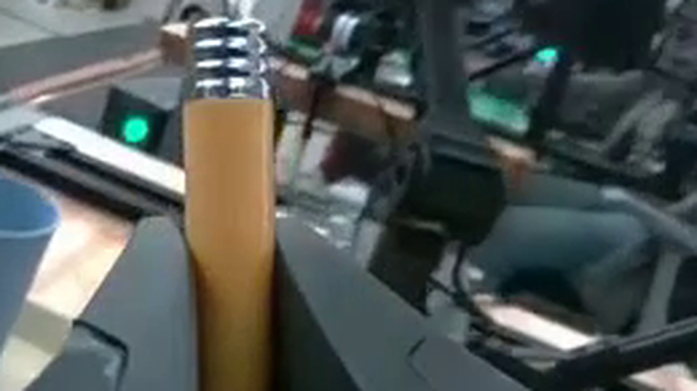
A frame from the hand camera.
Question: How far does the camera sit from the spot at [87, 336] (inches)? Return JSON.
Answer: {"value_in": 2.9}

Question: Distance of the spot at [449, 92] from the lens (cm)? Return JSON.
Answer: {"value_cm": 71.3}

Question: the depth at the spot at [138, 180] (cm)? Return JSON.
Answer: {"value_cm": 80.6}

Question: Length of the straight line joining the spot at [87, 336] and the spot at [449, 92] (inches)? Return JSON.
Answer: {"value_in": 25.8}

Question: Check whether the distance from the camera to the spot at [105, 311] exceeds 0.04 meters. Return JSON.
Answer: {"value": true}

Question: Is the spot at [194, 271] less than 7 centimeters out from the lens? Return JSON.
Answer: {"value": false}

